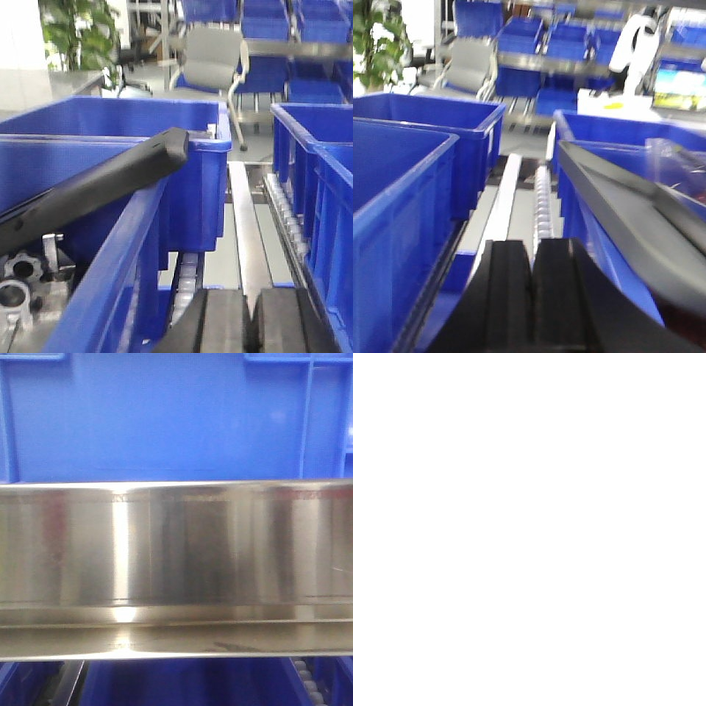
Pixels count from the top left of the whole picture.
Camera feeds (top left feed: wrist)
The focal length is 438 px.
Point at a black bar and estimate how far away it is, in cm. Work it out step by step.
Location: (86, 185)
Edge pixels: (66, 179), (85, 215)
Size in the image = √((85 − 66)² + (215 − 179)²) = 41 px
Real size ≈ 4.1 cm
Distance = focal length × real size / size in the image = 438 × 4.1 / 41 = 43.8 cm
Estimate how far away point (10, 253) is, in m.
0.453
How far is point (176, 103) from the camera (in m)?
0.908
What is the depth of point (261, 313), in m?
0.102
